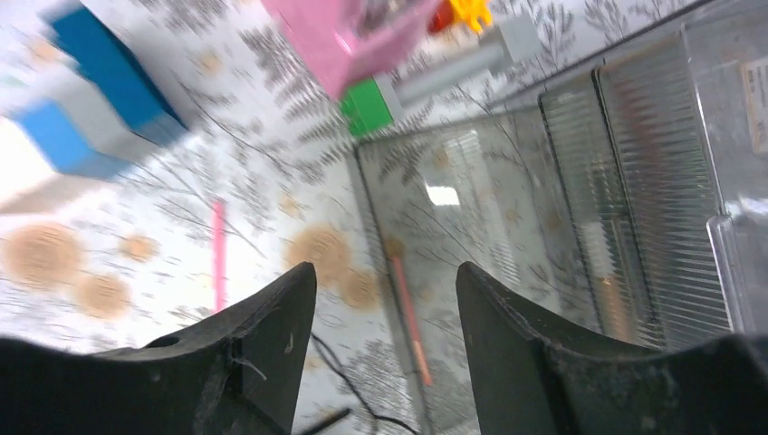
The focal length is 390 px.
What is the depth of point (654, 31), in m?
0.177
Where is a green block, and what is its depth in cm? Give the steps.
Location: (363, 104)
Opposite edges: (353, 85), (373, 130)
Apparent size = √((373 - 353)² + (130 - 85)²) = 49 px
Actual size ≈ 3.3 cm
Distance = focal length · actual size / apparent size = 390 · 3.3 / 49 = 26.3 cm
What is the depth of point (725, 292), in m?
0.182
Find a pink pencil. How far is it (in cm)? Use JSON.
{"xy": [219, 251], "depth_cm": 27.1}
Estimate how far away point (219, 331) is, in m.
0.082
